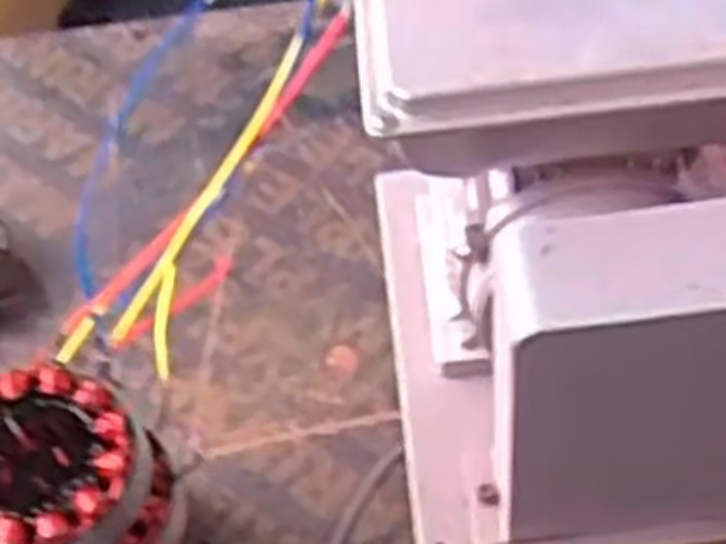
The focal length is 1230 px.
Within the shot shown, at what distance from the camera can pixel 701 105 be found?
1.567ft

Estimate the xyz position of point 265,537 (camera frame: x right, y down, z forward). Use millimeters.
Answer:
(-49, 133, 604)

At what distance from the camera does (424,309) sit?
62.0 cm

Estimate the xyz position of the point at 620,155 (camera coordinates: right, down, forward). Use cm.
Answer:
(10.4, -4.6, 50.3)

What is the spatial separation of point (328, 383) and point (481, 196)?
18.2 cm

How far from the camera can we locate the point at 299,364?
67.1cm

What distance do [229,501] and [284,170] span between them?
0.787 ft

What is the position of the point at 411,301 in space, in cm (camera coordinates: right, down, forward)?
(2.5, 1.6, 62.4)

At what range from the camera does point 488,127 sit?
47.8 centimetres

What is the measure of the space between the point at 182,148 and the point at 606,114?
373 millimetres

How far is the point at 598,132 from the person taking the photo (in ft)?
1.601

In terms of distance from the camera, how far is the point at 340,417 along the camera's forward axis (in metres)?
0.646

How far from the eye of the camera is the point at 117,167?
30.76 inches

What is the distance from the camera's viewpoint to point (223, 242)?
28.34 inches

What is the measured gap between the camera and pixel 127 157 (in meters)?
0.784
